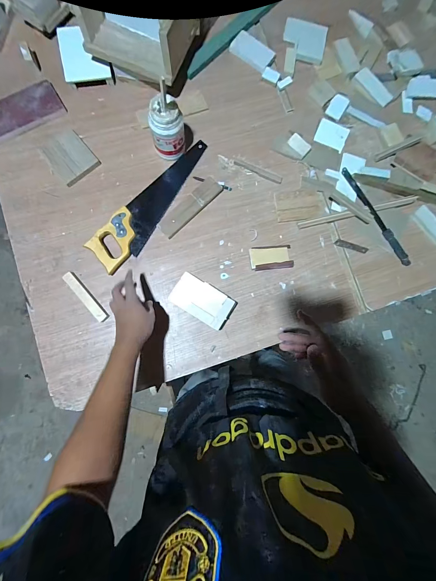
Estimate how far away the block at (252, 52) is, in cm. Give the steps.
Edge pixels: (234, 39), (271, 65)
Physical span parallel to the image plane ≈ 12.4 cm
Span in pixels = √((271 - 234)² + (65 - 39)²) = 45 px
Focal length ≈ 260 px
Depth = focal length × physical span / span in pixels = 260 × 12.4 / 45 = 71.6 cm
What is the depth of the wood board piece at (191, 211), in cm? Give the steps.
Edge pixels: (162, 232), (217, 182)
Physical span parallel to the image plane ≈ 19.1 cm
Span in pixels = √((217 - 162)² + (232 - 182)²) = 74 px
Depth = focal length × physical span / span in pixels = 260 × 19.1 / 74 = 67.1 cm
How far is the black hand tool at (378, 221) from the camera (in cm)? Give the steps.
Edge pixels: (343, 167), (408, 265)
Physical span parallel to the image plane ≈ 31.7 cm
Span in pixels = √((408 - 343)² + (265 - 167)²) = 118 px
Depth = focal length × physical span / span in pixels = 260 × 31.7 / 118 = 69.8 cm
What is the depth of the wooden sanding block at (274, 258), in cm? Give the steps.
Edge pixels: (250, 264), (293, 260)
Physical span parallel to the image plane ≈ 11.0 cm
Span in pixels = √((293 - 250)² + (264 - 260)²) = 43 px
Depth = focal length × physical span / span in pixels = 260 × 11.0 / 43 = 66.5 cm
